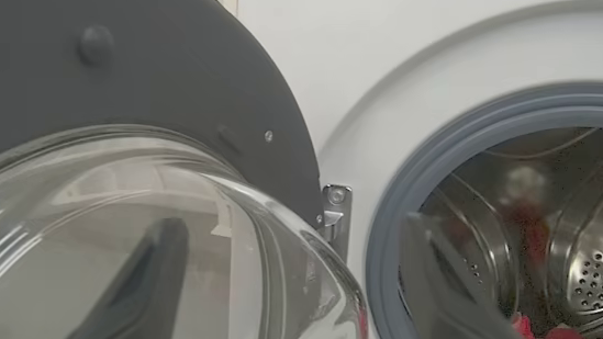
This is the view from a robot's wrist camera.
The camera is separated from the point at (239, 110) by 11.7 in.
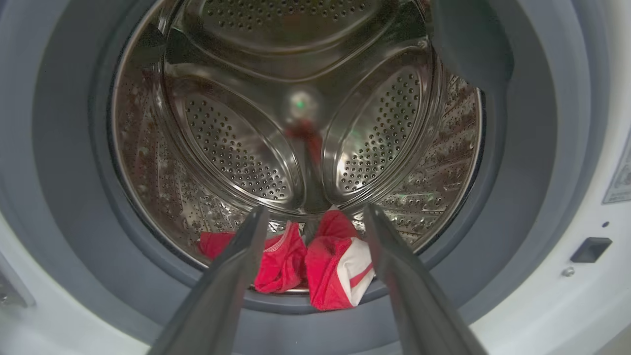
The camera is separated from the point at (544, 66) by 3.8 in.
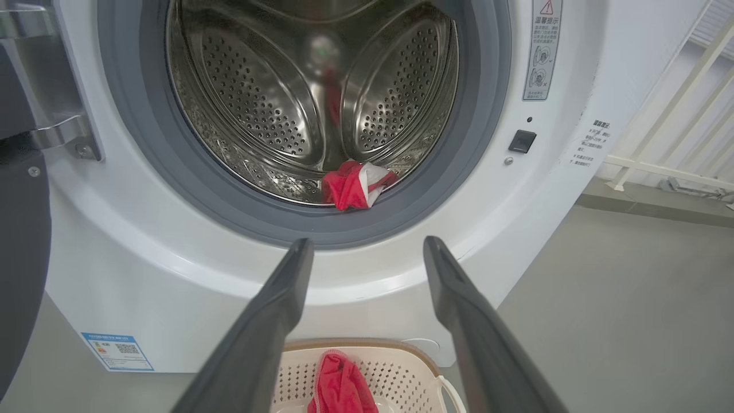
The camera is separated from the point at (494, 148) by 11.3 in.
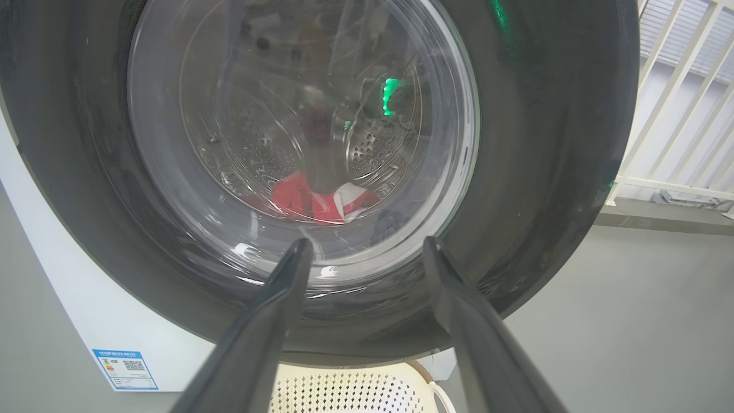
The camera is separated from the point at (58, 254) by 12.0 in.
